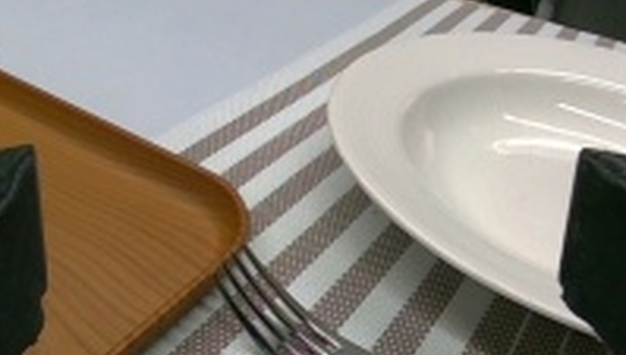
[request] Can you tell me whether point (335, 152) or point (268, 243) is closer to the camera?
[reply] point (268, 243)
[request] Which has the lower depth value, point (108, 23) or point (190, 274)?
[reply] point (190, 274)
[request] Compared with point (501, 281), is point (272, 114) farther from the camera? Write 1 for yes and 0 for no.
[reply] 1
